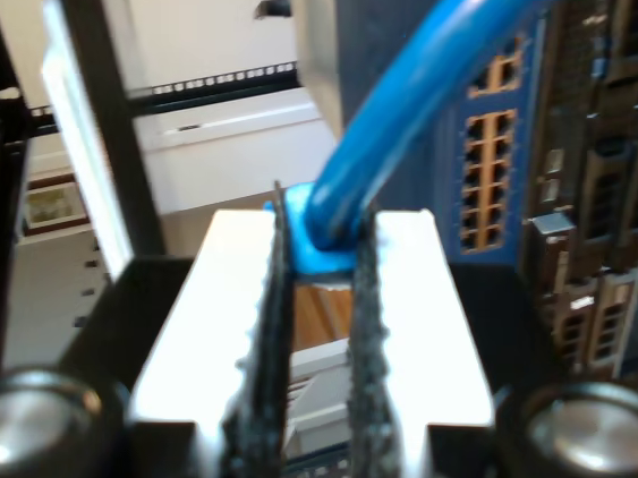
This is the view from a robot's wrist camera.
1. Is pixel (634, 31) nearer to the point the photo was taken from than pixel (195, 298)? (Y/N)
N
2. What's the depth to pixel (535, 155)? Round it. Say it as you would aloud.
thirty-six centimetres
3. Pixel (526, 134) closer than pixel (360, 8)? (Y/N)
Y
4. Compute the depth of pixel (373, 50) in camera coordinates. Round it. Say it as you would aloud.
forty-four centimetres
